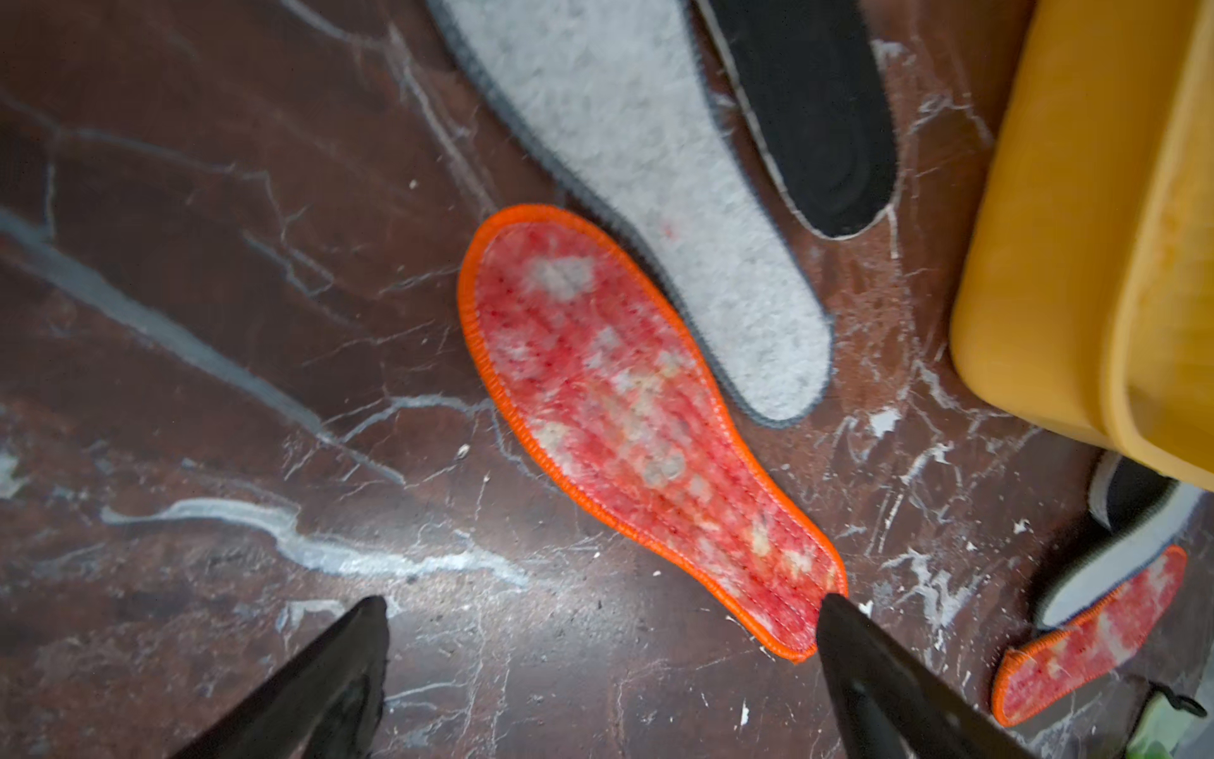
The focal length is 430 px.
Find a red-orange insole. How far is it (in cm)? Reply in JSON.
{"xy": [631, 419], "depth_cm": 16.3}
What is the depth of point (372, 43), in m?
0.127
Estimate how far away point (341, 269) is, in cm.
13.1
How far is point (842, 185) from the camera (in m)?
0.182
